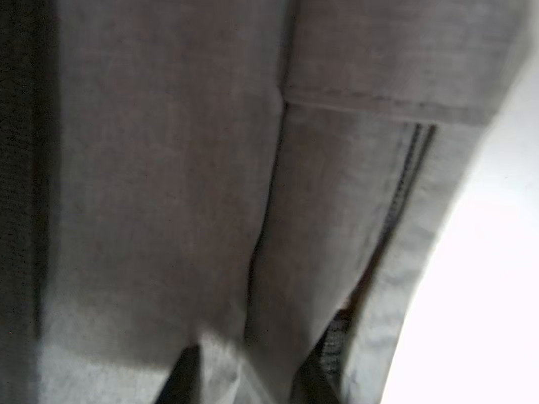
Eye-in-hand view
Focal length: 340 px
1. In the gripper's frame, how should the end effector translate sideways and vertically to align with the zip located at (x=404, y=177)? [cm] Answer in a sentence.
To line the gripper up with the zip located at (x=404, y=177) in its own frame, it should move 4.0 cm to the right and 5.1 cm up.
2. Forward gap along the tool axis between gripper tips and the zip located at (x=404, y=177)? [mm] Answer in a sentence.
The forward offset of the zip located at (x=404, y=177) from the gripper's fingertips along the gripper's axis is 9 mm.
